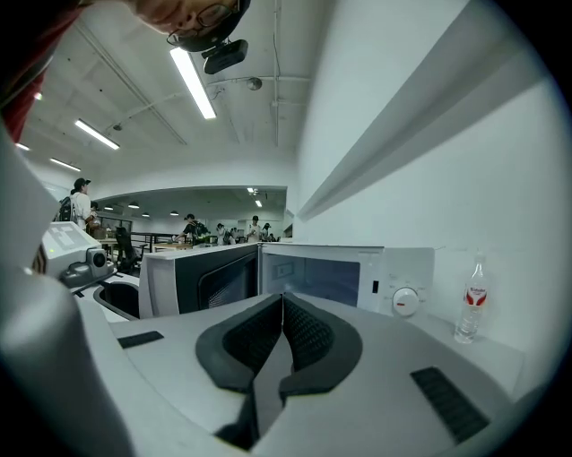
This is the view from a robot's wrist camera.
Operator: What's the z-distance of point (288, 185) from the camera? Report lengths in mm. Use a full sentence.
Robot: In camera coordinates, point (288, 185) has a depth of 2758 mm.
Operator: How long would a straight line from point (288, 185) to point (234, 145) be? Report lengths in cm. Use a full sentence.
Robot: In the real scene, point (288, 185) and point (234, 145) are separated by 161.6 cm, point to point.
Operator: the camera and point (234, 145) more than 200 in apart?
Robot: no
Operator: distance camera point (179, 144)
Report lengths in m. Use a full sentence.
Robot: The distance between the lens and point (179, 144) is 2.671 m.
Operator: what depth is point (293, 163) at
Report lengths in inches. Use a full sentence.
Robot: Point (293, 163) appears at a camera distance of 109.7 in.
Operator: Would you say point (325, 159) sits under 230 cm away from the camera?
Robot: yes
